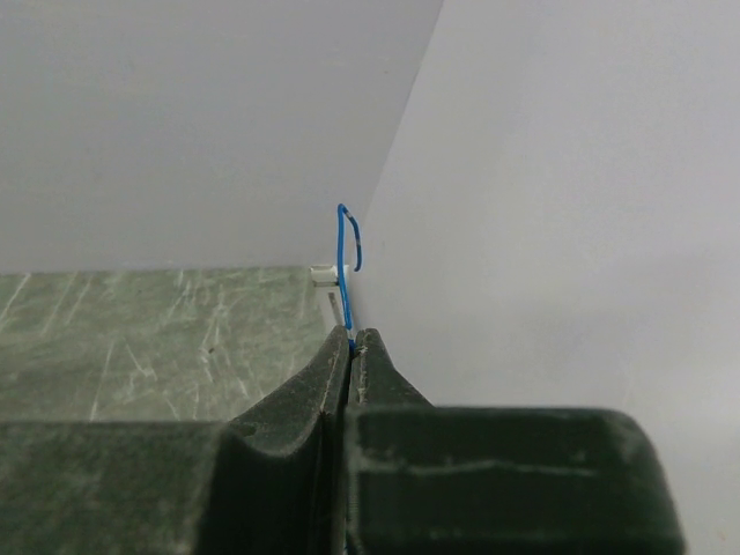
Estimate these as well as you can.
The estimated depth of the spot at pixel x=156, y=205 from the camera is 554 mm.
Seen from the camera, the spot at pixel x=369, y=148 lies at a depth of 580 mm.
From the viewpoint of this photo, the spot at pixel x=550, y=137 is 350 mm away.
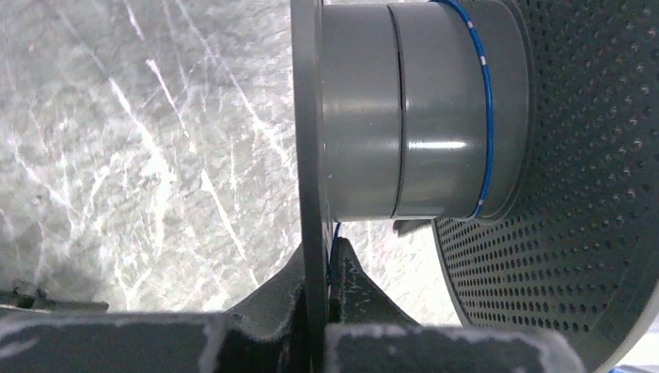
The estimated depth of the spot at pixel x=457, y=178 from the camera is 125 mm.
Seen from the camera, the spot at pixel x=405, y=260 lies at a depth of 575 mm.
From the viewpoint of this photo, the spot at pixel x=129, y=69 is 373 mm away.
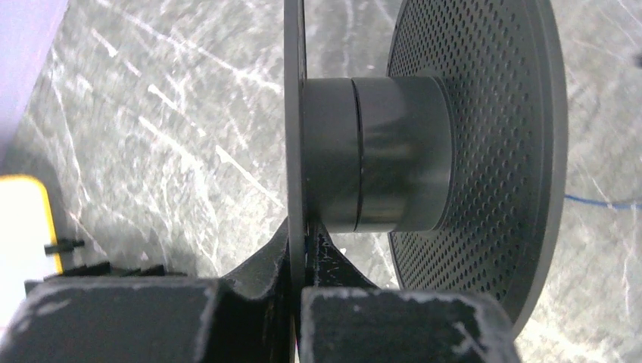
The estimated depth of the spot at pixel x=609, y=107 from the camera is 246 mm.
Seen from the camera, the spot at pixel x=209, y=14 lies at a depth of 341 mm.
From the viewpoint of this photo, the spot at pixel x=516, y=243 is 94 mm away.
